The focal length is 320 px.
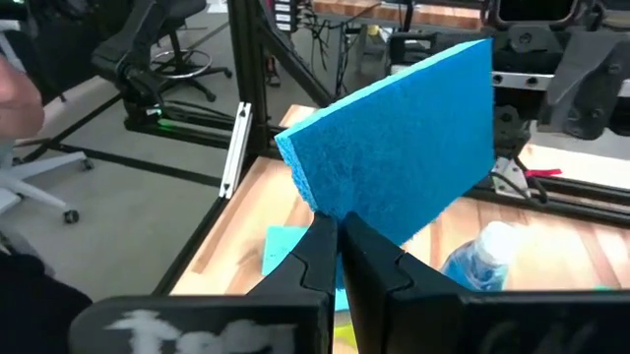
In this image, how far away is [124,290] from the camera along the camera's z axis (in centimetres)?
124.8

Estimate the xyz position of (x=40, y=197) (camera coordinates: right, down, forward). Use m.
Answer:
(-1.259, 0.097, 1.462)

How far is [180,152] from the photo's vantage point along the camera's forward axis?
6.212 ft

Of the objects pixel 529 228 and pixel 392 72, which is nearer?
pixel 392 72

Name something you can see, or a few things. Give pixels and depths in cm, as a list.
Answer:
- blue bottle (483, 257): 26.5 cm
- sponge (404, 138): 12.2 cm

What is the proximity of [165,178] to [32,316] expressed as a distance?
4.371ft

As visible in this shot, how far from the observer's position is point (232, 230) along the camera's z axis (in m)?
0.453

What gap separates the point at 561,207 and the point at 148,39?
727mm

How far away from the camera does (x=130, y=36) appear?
532 mm

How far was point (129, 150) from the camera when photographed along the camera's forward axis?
1.902 metres

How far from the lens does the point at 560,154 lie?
58.6 cm

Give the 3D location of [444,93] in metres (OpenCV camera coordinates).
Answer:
(0.053, -0.033, 0.129)

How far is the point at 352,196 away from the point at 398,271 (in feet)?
0.155

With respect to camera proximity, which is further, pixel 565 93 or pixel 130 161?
pixel 130 161

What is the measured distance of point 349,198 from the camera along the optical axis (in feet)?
0.369

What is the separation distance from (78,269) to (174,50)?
175.6cm

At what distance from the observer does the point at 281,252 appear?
15.86 inches

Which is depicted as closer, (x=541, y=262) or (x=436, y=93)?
(x=436, y=93)
